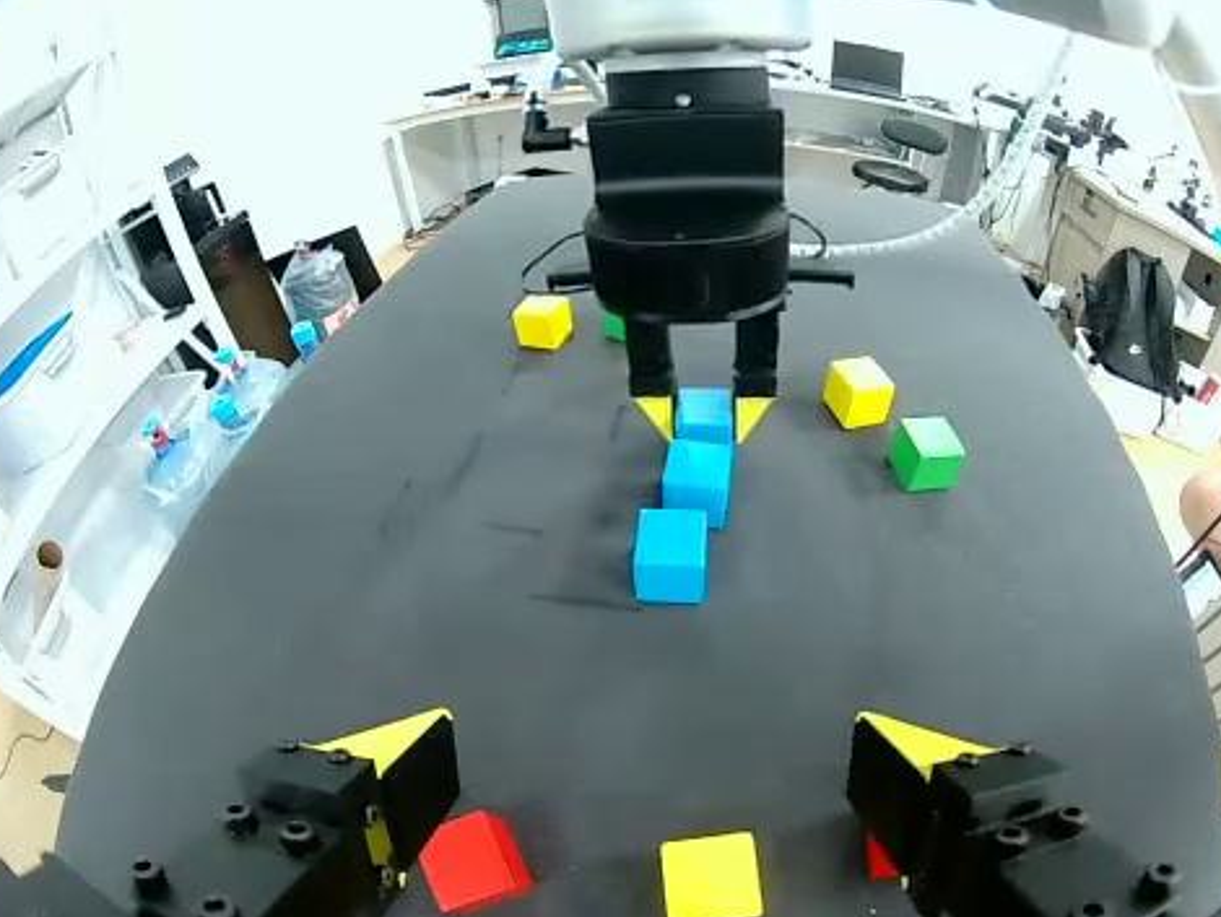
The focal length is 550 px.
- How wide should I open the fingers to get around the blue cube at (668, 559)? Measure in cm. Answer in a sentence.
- The true width of the blue cube at (668, 559) is 3 centimeters.
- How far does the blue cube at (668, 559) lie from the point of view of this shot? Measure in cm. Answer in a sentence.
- The estimated depth of the blue cube at (668, 559) from the camera is 23 centimeters.
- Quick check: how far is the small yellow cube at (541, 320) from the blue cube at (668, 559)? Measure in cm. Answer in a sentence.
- As the crow flies, the small yellow cube at (541, 320) to the blue cube at (668, 559) is 22 centimeters.
